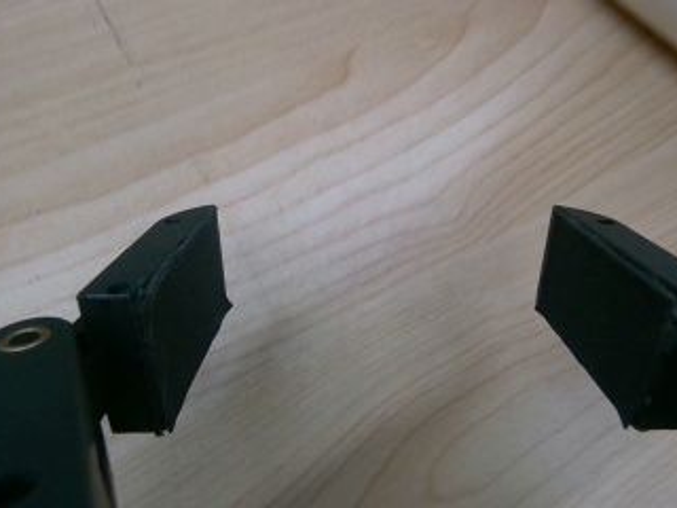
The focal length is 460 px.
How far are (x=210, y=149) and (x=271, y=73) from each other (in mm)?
39

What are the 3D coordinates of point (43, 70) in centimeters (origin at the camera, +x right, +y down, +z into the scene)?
(-10.2, -6.3, 16.2)

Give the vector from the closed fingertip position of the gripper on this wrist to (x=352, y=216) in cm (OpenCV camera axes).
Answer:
(-0.5, -0.7, 3.2)

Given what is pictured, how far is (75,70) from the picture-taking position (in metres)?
0.16

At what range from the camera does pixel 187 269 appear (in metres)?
0.09

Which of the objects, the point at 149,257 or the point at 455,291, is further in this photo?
the point at 455,291

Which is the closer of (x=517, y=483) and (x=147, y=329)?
(x=147, y=329)

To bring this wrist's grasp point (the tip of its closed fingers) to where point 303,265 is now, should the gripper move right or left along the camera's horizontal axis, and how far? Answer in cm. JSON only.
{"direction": "left", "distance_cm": 1.9}

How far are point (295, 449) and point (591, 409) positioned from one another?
7.7 centimetres

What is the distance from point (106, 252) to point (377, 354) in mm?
81

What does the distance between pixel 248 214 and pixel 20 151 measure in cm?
7.6

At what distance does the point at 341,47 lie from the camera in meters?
0.17

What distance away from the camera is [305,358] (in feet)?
0.40

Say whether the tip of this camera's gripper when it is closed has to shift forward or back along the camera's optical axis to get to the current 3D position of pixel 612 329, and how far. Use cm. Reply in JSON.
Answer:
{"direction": "back", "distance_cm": 2.6}

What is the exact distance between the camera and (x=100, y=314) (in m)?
0.07

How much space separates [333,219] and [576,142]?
90mm

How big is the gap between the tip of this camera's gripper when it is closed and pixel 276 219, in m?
0.04

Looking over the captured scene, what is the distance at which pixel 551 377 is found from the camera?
120 mm

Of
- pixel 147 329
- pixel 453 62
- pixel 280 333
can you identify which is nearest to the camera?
pixel 147 329

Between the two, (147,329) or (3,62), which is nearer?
(147,329)

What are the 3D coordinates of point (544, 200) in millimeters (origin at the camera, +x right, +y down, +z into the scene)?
(66, -17, 144)

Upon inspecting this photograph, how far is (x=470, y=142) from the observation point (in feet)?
0.50

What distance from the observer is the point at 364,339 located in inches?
4.86

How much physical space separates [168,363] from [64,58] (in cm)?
14.0

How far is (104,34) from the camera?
17.0cm

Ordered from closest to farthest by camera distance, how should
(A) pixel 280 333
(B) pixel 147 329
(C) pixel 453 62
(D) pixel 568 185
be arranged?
1. (B) pixel 147 329
2. (A) pixel 280 333
3. (D) pixel 568 185
4. (C) pixel 453 62

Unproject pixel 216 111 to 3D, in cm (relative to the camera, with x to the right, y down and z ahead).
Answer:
(-4.1, -4.8, 15.6)
